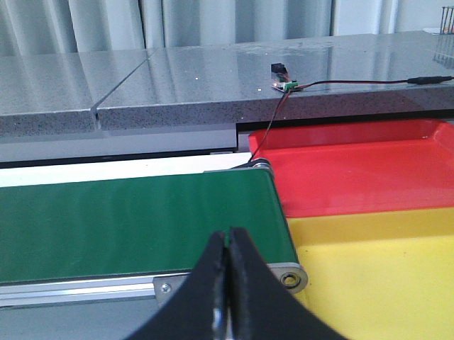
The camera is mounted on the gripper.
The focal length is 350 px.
In the image, is the yellow tray at (x=379, y=268) up or down from the red tray at (x=352, y=168)? Answer: down
Is the end effector offset to the right relative to the yellow tray at (x=379, y=268)? Reply YES or NO. Answer: NO
The red tray at (x=352, y=168) is fixed. To meet it, should the yellow tray at (x=379, y=268) go farther from the camera or closer to the camera? Reply with one of those two words. Answer: farther
To avoid the red tray at (x=352, y=168), does the gripper go right or left? Answer: left
